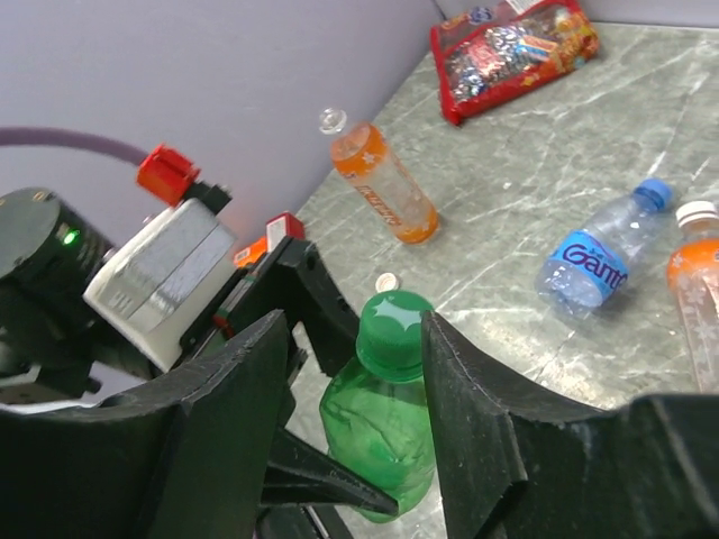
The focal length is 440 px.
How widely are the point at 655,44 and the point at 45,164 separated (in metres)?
0.795

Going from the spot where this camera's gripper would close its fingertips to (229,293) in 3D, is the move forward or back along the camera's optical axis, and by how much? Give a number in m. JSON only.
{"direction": "forward", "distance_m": 0.062}

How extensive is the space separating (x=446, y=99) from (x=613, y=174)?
270mm

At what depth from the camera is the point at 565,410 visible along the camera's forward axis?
2.62 inches

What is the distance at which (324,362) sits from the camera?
0.271 metres

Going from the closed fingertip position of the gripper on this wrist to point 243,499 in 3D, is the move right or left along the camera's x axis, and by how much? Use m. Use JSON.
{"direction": "left", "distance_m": 0.023}

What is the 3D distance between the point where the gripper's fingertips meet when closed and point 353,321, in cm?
9.9

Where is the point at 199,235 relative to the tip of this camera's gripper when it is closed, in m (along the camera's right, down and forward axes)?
(-0.055, -0.030, 0.009)

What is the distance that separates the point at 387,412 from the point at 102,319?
0.151 meters

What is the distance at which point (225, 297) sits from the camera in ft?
0.686

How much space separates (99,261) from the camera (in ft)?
0.692

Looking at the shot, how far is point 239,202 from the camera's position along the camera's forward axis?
75.3 cm

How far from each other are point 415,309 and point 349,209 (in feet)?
1.841

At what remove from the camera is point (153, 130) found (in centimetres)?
63.0

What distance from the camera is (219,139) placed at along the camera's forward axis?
27.18 inches

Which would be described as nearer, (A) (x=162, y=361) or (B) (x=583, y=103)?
(A) (x=162, y=361)

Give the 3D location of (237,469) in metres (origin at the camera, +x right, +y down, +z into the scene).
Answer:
(-0.028, 0.044, 0.095)

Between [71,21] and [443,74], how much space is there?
49.3cm

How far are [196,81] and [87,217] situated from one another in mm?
251

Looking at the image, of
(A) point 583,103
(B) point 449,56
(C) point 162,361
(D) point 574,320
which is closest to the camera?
(C) point 162,361

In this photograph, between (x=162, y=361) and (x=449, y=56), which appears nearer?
(x=162, y=361)

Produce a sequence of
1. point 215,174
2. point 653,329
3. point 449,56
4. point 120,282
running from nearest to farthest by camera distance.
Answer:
point 120,282, point 653,329, point 449,56, point 215,174

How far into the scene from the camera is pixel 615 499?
0.036 metres

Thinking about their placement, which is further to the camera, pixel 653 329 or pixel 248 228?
pixel 248 228

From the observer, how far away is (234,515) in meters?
0.093

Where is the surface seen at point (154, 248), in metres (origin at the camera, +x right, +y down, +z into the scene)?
(-0.071, -0.006, 0.147)

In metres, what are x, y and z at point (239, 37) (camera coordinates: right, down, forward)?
(-0.188, -0.337, 0.644)
